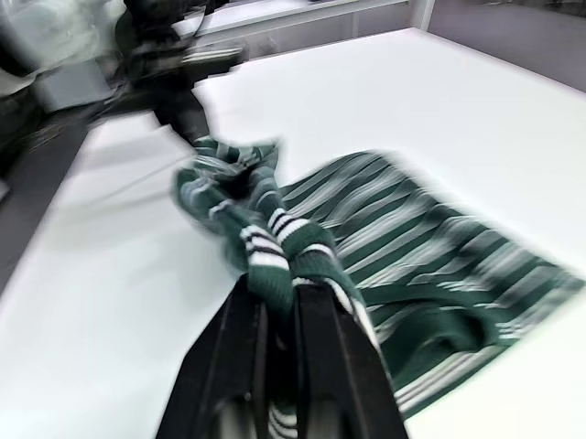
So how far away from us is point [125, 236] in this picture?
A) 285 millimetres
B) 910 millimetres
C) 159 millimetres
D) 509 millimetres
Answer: A
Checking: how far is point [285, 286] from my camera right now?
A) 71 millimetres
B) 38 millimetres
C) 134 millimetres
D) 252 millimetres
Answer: A
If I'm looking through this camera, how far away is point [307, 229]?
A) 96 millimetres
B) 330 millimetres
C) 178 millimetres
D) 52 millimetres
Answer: A
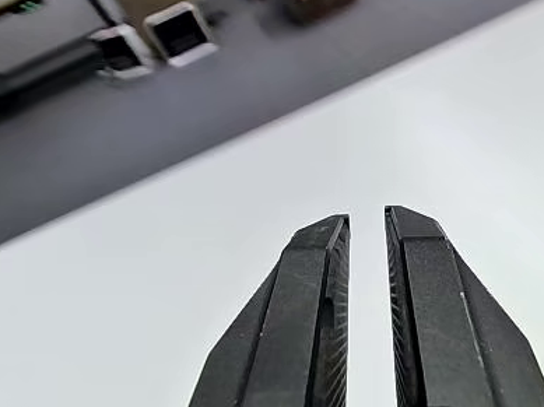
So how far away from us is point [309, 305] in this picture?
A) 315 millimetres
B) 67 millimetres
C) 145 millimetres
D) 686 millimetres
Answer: B
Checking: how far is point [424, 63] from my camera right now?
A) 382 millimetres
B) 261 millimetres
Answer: A
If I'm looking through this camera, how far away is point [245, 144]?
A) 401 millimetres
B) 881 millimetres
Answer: A
